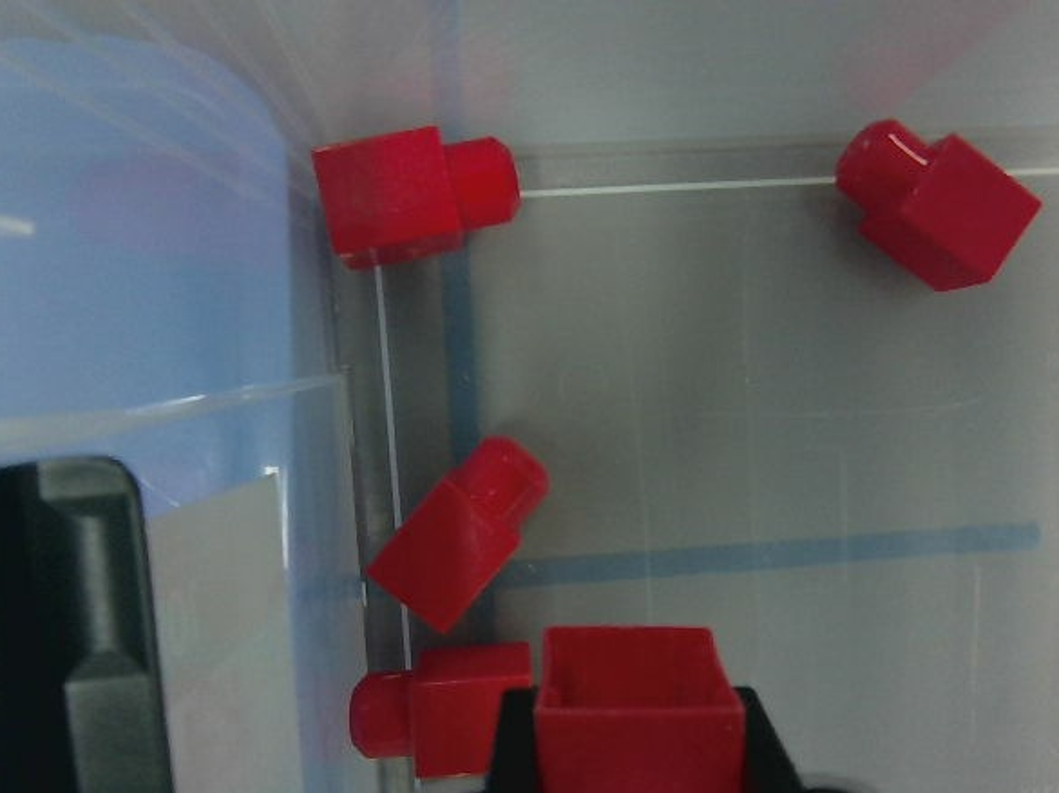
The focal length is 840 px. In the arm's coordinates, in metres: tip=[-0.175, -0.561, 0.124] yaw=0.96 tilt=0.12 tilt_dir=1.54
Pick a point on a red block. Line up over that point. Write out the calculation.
Red block: at (630, 723)
Spot straight below the gripper: (627, 738)
Gap right in the picture ≈ -0.003 m
Gap up in the picture ≈ 0.014 m
Picture right, in the arm's axes = (cos(yaw), sin(yaw)) = (cos(0.96), sin(0.96)) = (0.574, 0.819)
Picture up, in the arm's axes = (-sin(yaw), cos(yaw)) = (-0.819, 0.574)
Move = gap right * picture right + gap up * picture up = -0.003 * (0.574, 0.819) + 0.014 * (-0.819, 0.574) = (-0.013, 0.006) m
New position = tip + move = (-0.175, -0.561) + (-0.013, 0.006) = (-0.188, -0.555) m
Distance to move = sqrt((-0.013)^2 + 0.006^2) = 0.014 m
Lined up already (within 0.02 m)? 0.014 < 0.02, so yes
